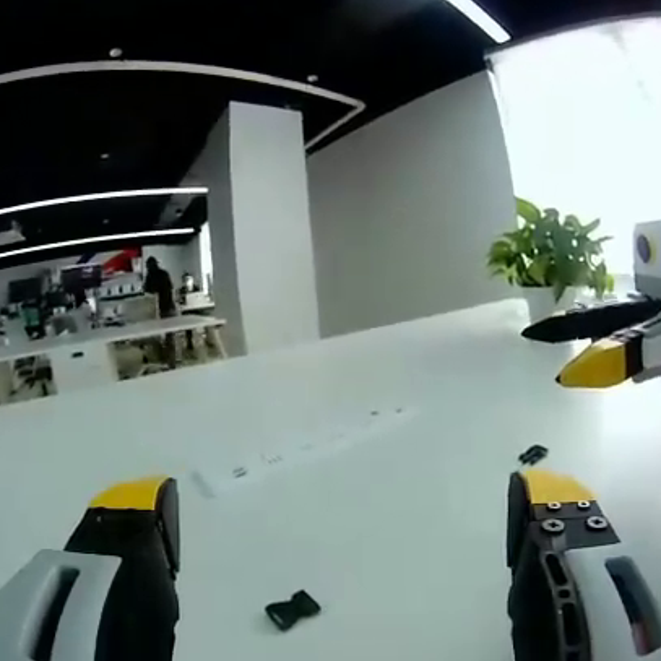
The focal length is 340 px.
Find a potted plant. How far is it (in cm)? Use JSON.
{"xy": [548, 257], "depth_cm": 68.7}
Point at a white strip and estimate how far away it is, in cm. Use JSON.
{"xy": [158, 233], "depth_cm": 479.0}
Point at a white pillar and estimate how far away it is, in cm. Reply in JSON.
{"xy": [250, 168], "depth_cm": 259.8}
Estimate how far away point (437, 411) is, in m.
0.413
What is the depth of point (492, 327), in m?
0.906
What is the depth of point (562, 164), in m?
1.694
